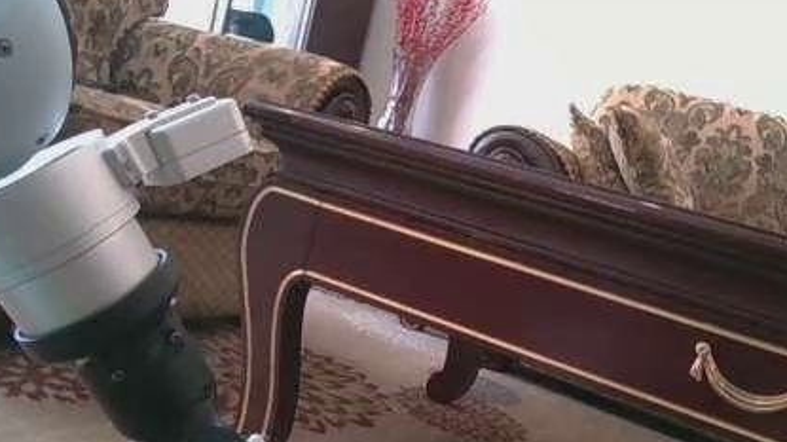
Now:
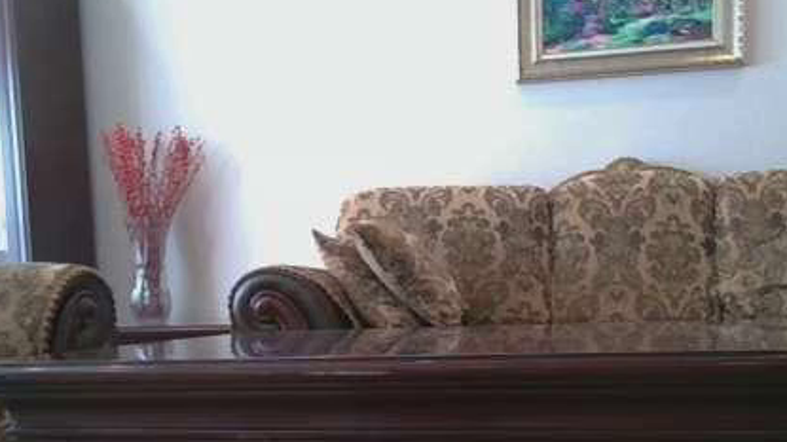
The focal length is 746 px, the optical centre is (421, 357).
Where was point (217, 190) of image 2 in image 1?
[486, 45]
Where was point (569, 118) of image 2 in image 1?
out of view
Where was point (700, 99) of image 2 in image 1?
out of view
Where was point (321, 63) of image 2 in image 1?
out of view
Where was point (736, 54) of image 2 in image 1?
out of view
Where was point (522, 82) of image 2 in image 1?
out of view
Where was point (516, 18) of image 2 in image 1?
out of view
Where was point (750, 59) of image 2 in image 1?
out of view
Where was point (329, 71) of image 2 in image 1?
out of view
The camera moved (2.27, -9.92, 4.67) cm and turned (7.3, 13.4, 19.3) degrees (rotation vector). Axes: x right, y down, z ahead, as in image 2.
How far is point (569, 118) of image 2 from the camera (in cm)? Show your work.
Same point in image 1: out of view, so can't triangulate
Estimated depth ~ 274.1 cm
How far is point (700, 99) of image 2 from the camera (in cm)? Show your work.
Same point in image 1: out of view, so can't triangulate
Estimated depth ~ 265.0 cm
